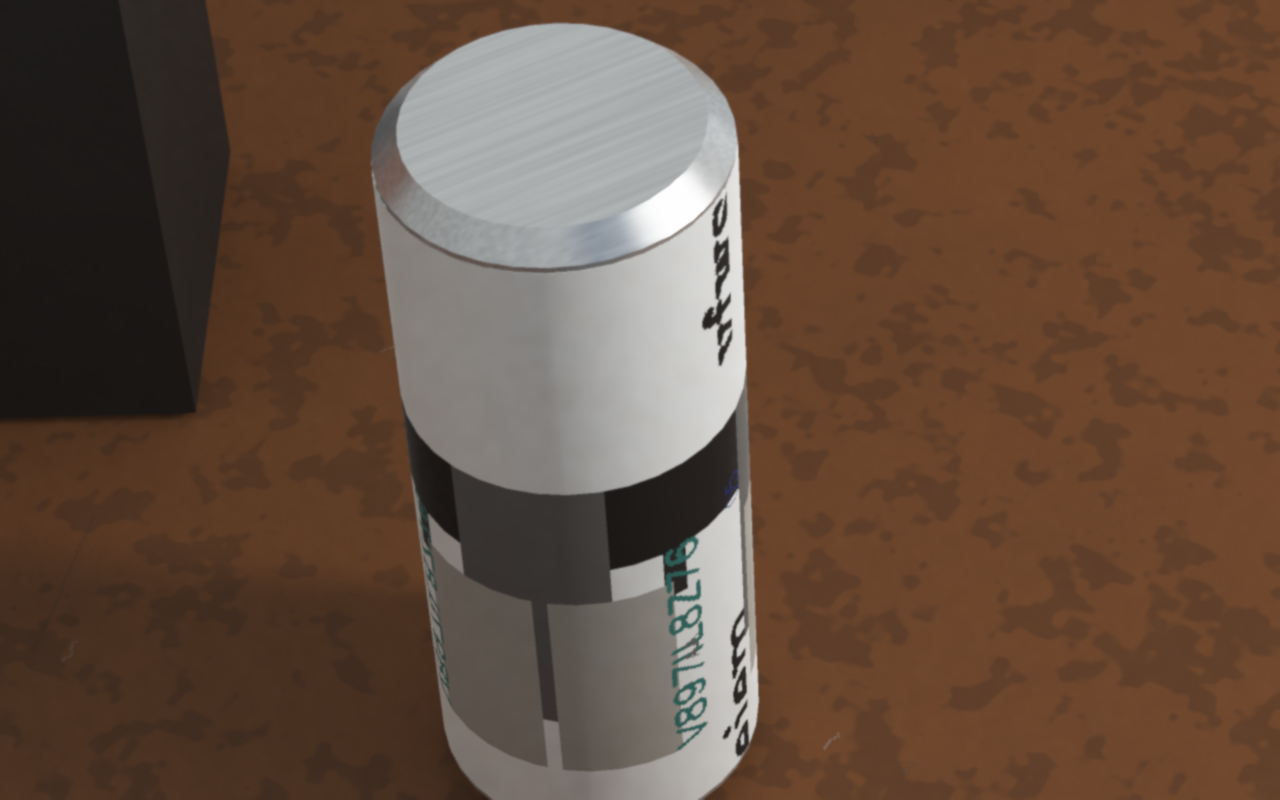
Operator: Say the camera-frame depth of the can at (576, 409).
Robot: 533mm
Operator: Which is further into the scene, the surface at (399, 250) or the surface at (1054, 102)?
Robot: The surface at (1054, 102)
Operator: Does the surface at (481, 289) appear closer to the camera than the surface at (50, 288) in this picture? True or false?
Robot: True
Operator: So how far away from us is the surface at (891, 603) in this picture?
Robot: 640mm
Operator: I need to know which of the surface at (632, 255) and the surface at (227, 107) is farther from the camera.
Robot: The surface at (227, 107)
